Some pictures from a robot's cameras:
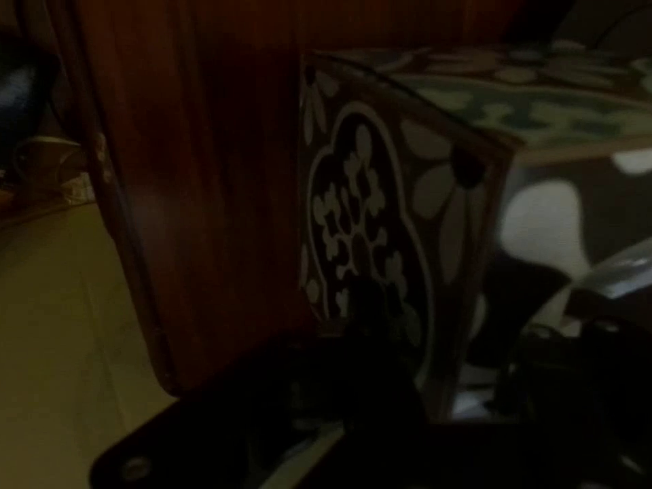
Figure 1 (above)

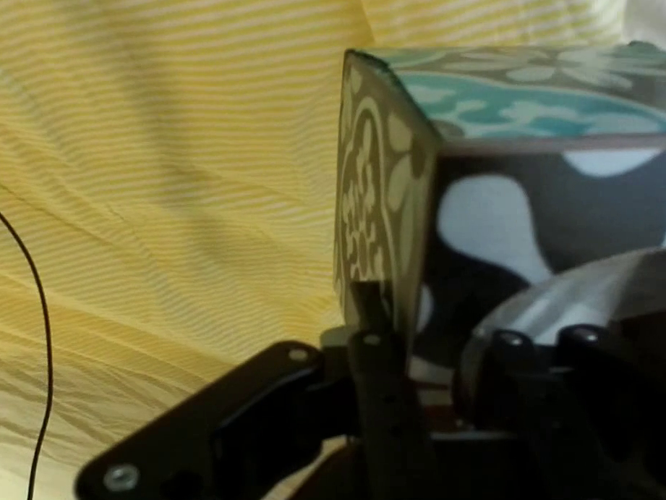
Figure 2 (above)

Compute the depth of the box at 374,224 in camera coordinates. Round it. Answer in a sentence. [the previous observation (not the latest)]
The box at 374,224 is at a depth of 14 cm.
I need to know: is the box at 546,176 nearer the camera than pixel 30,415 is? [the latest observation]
Yes
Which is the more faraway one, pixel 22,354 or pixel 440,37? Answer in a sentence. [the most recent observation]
Depth comparison of pixel 22,354 and pixel 440,37: the farther is pixel 22,354.
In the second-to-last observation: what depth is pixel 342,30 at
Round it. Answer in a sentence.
The distance between the camera and pixel 342,30 comes out to 20 cm.
